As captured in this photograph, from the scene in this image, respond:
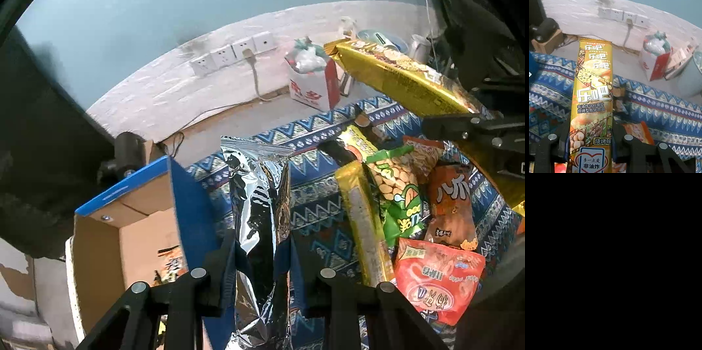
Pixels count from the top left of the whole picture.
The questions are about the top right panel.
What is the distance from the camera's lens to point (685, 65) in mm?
695

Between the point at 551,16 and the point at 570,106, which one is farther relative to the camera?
the point at 551,16

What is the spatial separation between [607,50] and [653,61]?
0.551 metres

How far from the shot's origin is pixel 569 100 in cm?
28.9

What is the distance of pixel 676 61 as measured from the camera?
2.325 feet

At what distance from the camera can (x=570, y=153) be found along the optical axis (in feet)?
0.240

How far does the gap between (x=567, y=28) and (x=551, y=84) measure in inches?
30.70

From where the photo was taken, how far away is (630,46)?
2.880ft

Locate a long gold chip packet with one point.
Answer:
(594, 96)

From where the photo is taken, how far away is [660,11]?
0.568 meters

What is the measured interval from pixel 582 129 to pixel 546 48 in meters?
0.912

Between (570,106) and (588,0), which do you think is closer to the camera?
(570,106)

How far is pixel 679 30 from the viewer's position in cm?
62.3

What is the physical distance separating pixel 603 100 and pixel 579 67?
0.042 metres

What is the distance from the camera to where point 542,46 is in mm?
743

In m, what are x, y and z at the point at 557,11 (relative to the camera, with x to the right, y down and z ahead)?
(-0.423, -0.605, 0.715)

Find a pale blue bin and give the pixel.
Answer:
[698,77]

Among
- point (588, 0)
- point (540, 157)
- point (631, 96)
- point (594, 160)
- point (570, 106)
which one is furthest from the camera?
point (588, 0)

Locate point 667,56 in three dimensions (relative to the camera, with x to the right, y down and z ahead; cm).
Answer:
(30.4, -16.8, 61.8)
